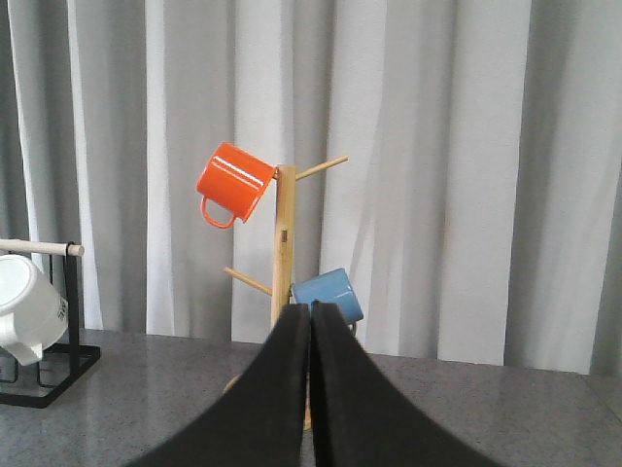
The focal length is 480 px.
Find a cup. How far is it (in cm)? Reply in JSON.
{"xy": [234, 180], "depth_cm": 49.7}
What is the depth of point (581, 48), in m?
0.61
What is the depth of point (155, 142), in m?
0.67
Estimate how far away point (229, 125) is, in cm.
69.5
